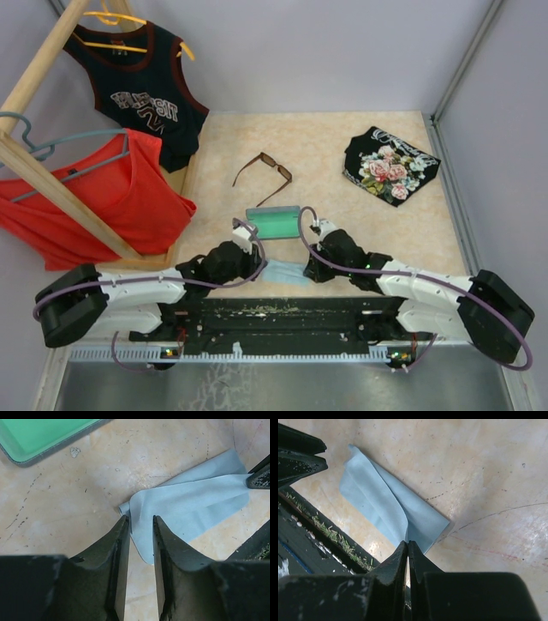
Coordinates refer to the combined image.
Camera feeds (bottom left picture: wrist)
Question: Sideways adjustment for the light blue cloth at column 190, row 502?
A. right 0.046 m
B. left 0.046 m
Answer: A

Question: Determine the axial distance between the fingertips and the light blue cloth at column 190, row 502.
A. 0.039 m
B. 0.018 m
Answer: A

